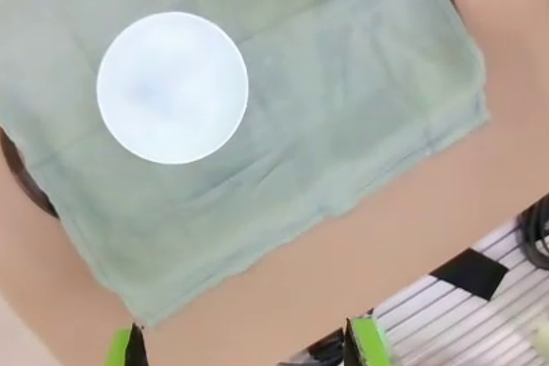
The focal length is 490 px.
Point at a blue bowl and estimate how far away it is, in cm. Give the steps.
Pixel: (171, 87)
Opposite edges: (171, 12), (171, 164)
Span in the image = 164 - 12 = 152 px
Actual span ~ 11.6 cm
Depth = focal length * actual span / span in the image = 490 * 11.6 / 152 = 37.4 cm
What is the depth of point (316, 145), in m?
0.437
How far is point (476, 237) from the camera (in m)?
0.502
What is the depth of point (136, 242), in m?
0.433
